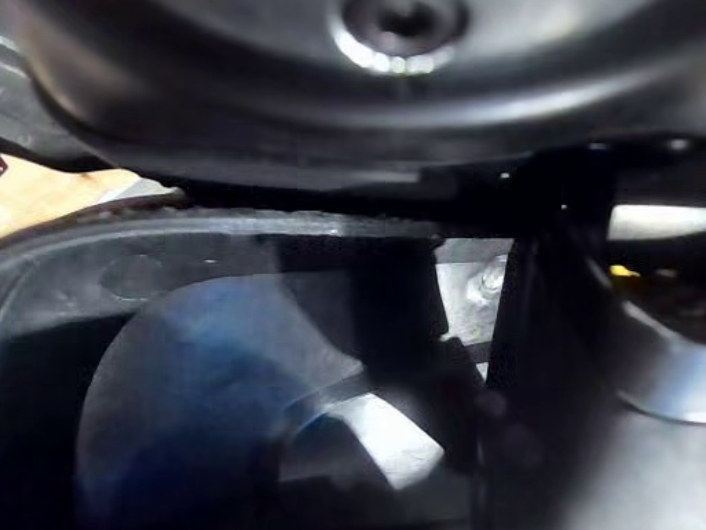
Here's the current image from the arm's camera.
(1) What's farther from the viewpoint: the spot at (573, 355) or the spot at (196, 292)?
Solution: the spot at (196, 292)
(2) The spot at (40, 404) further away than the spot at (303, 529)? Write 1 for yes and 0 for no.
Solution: 0
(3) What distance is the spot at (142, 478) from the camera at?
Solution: 4.5 inches
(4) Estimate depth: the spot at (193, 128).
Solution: 2.2 inches
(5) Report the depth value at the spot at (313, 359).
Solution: 4.3 inches
